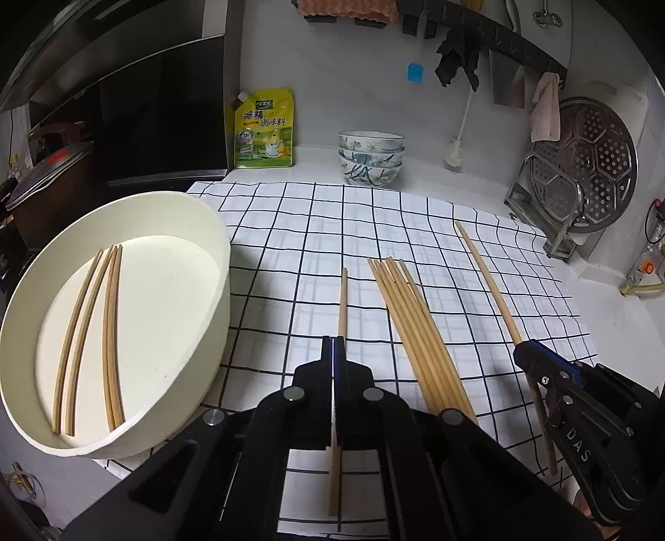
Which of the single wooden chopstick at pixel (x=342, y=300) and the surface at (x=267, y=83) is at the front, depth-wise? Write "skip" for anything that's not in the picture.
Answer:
single wooden chopstick at pixel (x=342, y=300)
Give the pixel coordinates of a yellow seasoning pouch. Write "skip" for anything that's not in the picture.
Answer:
(x=264, y=129)
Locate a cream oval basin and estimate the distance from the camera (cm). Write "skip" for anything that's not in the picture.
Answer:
(x=208, y=233), 23.1cm
